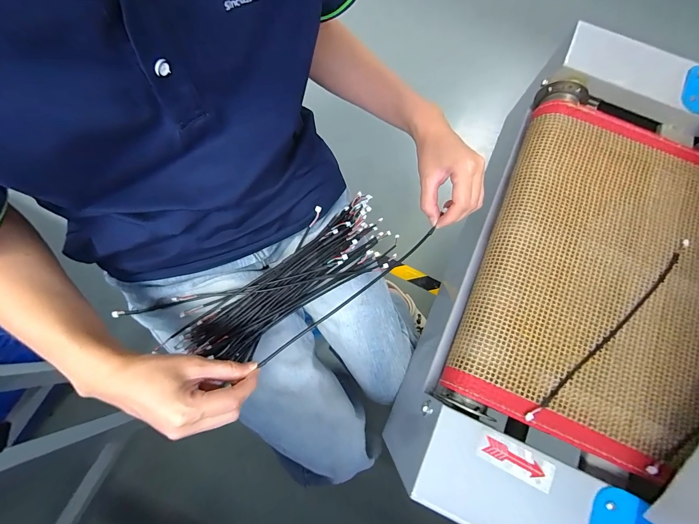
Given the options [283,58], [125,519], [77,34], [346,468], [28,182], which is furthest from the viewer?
[125,519]

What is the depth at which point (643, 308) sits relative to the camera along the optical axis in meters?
0.336

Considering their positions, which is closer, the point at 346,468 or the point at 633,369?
the point at 633,369

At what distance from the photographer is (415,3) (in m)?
1.707

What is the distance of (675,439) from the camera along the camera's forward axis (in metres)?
0.304

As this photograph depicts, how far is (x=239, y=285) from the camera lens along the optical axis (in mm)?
396

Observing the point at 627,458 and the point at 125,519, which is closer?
the point at 627,458

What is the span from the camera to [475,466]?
279mm

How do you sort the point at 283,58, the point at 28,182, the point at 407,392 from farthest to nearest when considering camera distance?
the point at 407,392, the point at 283,58, the point at 28,182

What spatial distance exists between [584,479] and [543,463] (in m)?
0.040

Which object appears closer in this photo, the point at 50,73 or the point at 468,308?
the point at 50,73

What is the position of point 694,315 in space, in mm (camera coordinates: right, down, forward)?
(379, 59, 336)

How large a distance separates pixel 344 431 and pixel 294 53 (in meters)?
0.447

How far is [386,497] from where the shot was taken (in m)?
0.831

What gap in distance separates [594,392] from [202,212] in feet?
1.427

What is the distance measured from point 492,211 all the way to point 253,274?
0.340m

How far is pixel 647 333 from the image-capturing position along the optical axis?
1.080 ft

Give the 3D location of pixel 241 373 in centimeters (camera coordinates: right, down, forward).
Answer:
(-9.9, 10.2, 28.1)

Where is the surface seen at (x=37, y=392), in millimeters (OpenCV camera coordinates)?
(-700, 293, 684)

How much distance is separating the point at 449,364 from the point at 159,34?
0.374 m

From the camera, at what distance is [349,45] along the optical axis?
33.6cm

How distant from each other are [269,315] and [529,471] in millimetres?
311

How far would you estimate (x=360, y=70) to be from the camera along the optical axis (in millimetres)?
341
